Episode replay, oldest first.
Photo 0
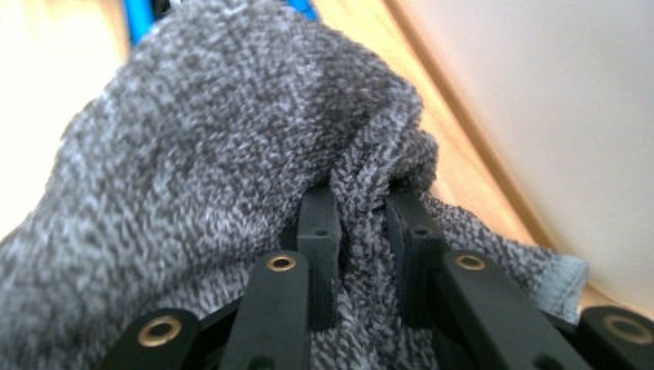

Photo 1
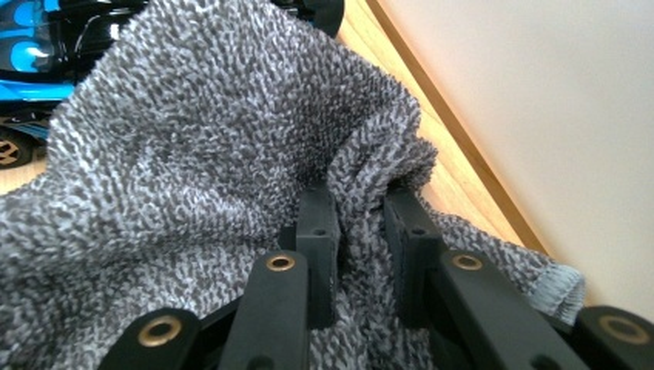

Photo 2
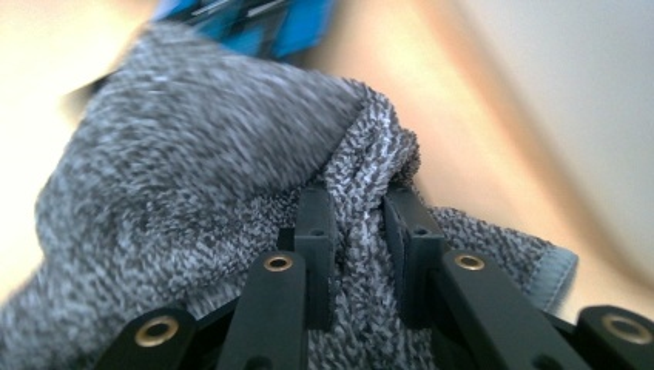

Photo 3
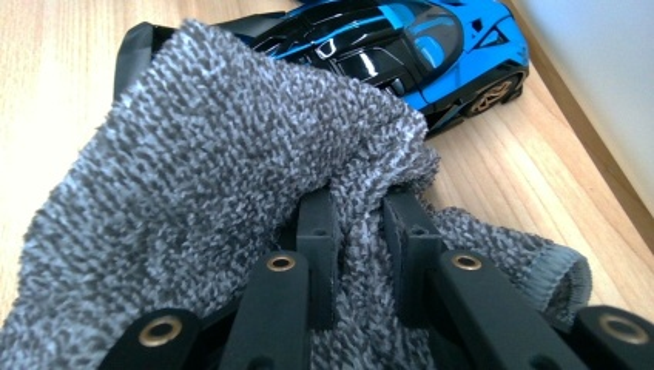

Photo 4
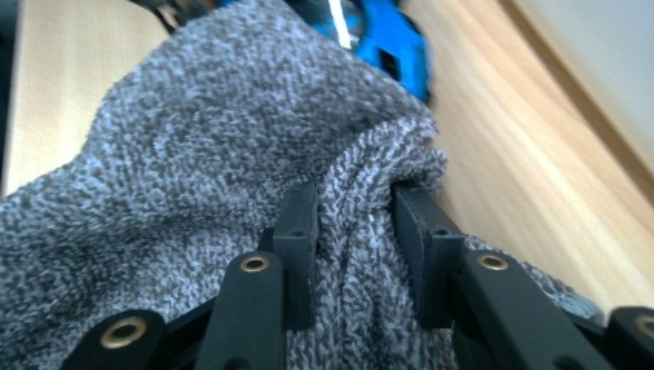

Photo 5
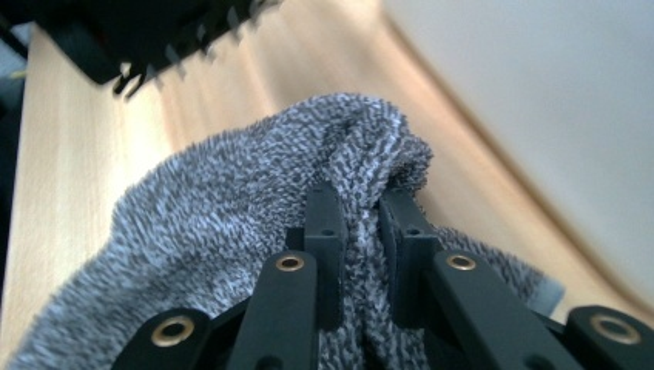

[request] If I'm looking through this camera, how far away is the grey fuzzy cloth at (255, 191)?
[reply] about 111 millimetres
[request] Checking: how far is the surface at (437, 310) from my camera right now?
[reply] about 70 millimetres
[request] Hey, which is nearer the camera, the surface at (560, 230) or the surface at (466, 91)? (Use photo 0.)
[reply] the surface at (560, 230)
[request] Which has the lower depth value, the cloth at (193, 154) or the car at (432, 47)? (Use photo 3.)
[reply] the cloth
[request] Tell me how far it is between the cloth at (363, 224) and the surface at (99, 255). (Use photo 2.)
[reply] about 67 millimetres
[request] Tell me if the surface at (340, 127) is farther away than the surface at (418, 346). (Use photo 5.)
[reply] yes
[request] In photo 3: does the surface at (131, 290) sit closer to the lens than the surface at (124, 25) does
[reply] yes
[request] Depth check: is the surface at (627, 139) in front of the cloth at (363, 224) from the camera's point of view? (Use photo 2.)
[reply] no
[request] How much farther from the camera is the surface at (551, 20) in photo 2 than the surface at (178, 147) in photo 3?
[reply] 100 millimetres
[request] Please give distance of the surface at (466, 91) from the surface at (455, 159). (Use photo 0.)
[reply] about 37 millimetres
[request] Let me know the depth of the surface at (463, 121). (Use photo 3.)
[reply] about 133 millimetres
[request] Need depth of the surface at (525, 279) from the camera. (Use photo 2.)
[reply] about 97 millimetres
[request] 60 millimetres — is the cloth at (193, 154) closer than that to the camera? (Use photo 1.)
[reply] no
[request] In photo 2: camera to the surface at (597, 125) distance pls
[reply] about 146 millimetres
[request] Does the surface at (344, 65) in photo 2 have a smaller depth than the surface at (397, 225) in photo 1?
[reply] no
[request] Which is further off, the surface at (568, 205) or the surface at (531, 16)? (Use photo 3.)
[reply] the surface at (531, 16)
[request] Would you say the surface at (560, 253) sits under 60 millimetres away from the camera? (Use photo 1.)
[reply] no
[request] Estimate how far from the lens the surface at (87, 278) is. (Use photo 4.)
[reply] about 90 millimetres
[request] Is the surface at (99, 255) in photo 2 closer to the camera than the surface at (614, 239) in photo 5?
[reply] yes
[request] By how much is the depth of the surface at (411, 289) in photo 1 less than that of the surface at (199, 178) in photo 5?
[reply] 45 millimetres
